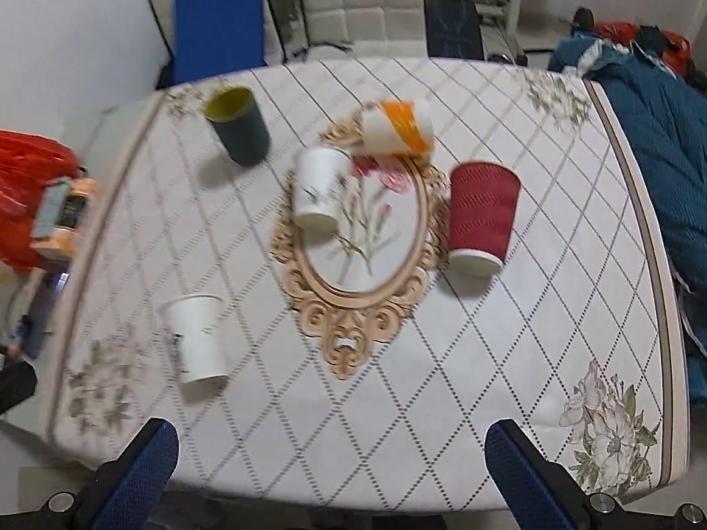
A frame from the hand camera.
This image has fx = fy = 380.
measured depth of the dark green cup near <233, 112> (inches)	17.7
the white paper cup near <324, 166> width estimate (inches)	2.3
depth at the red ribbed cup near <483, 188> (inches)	14.2
